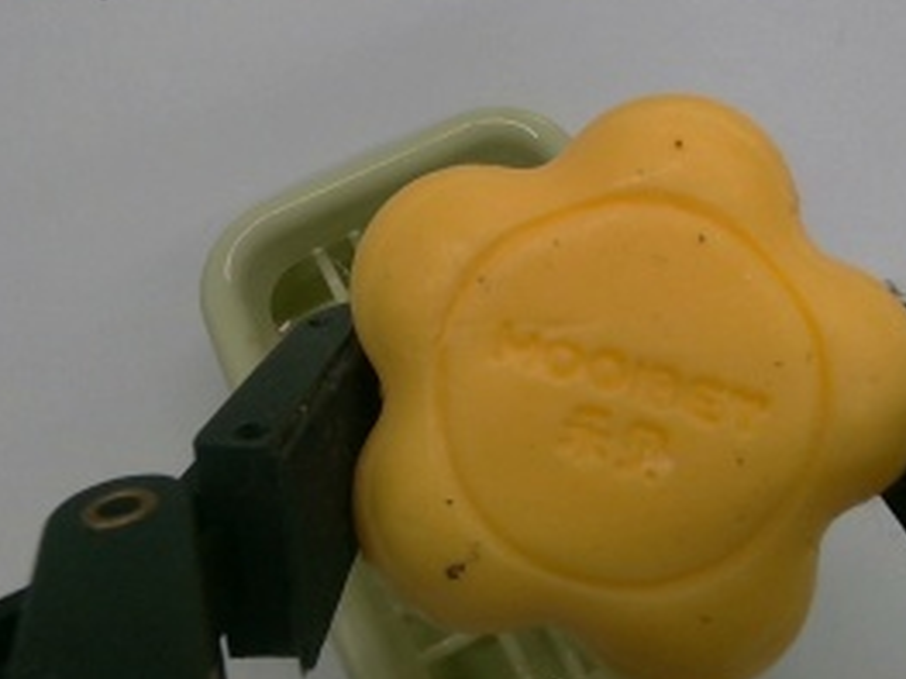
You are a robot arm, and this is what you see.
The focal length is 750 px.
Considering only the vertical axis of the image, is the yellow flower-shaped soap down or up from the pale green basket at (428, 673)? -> up
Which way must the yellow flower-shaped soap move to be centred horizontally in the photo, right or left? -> left
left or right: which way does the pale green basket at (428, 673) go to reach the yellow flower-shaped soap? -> right
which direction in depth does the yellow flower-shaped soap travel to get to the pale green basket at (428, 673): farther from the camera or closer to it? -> farther
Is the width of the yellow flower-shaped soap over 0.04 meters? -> yes
